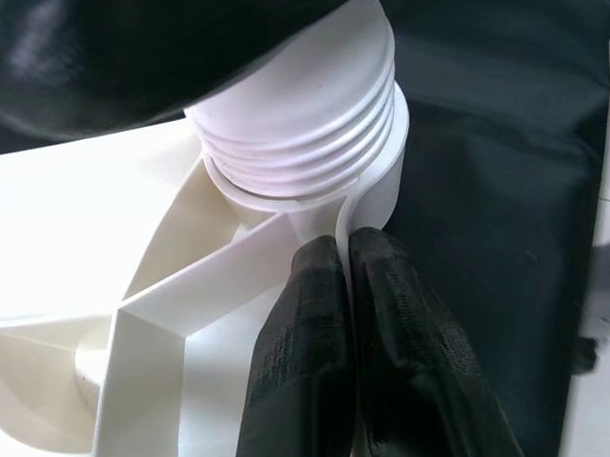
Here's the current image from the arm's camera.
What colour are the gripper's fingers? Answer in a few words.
Black
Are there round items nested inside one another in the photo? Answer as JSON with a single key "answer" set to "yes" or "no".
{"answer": "yes"}
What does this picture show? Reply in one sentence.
Black gripper fingers are at the rim of a white divided tray, beside a stack of round white cups or containers, with a dark surface behind.
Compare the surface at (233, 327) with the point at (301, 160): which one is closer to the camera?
Between the surface at (233, 327) and the point at (301, 160), the one that comes first in depth is the point at (301, 160).
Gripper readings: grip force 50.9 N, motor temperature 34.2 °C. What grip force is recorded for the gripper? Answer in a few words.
50.9 N
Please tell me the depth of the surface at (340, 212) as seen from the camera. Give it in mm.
The camera sees the surface at (340, 212) at a depth of 92 mm.
